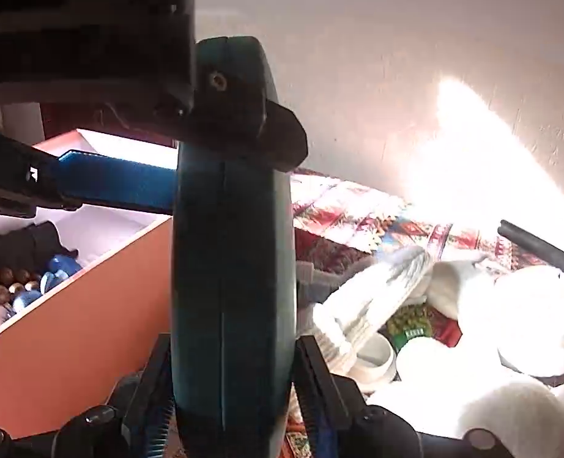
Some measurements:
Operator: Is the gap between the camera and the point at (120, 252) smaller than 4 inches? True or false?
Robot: False.
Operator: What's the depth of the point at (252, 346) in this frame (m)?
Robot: 0.092 metres.
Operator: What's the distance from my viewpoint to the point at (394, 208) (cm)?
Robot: 60.8 centimetres.
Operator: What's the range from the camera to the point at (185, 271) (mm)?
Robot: 94 millimetres.
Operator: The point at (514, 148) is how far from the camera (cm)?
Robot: 56.7 centimetres.
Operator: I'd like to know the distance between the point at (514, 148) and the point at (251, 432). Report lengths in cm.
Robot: 66.6 centimetres.
